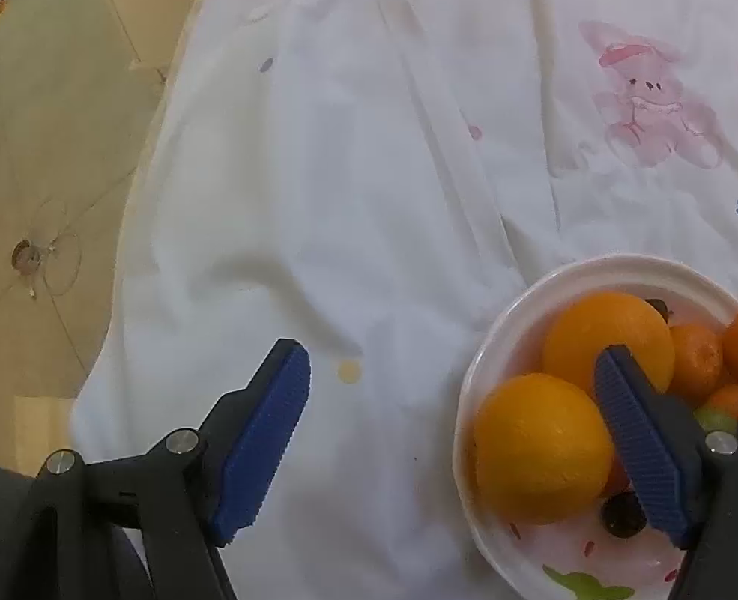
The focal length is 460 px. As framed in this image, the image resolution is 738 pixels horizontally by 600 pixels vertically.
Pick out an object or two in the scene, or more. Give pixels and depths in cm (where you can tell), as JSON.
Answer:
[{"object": "orange", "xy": [542, 449], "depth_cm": 14.5}, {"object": "floor", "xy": [36, 198]}, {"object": "white sheet", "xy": [418, 108], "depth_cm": 26.1}]

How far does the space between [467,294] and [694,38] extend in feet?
1.12

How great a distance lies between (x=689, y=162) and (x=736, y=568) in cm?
31.3

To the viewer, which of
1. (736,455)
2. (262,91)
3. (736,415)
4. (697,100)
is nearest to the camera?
(736,455)

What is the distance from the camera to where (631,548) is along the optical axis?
7.12 inches

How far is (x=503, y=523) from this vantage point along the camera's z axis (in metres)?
0.18

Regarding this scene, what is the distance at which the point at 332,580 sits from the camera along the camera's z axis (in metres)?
0.17

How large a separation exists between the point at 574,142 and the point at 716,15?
28.5 cm

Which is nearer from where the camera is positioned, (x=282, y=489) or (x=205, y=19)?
(x=282, y=489)

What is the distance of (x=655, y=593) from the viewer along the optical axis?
158mm

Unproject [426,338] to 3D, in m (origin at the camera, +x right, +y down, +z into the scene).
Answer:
(0.027, 0.019, 0.217)

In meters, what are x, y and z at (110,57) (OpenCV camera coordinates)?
(-0.745, -0.611, 0.995)

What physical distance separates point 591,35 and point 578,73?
0.06 m

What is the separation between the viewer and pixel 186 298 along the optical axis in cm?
22.1

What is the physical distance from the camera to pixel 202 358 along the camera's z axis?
0.21 meters

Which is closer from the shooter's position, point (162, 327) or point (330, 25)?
point (162, 327)

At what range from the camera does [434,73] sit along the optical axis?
27.2cm

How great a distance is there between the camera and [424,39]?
0.927 feet
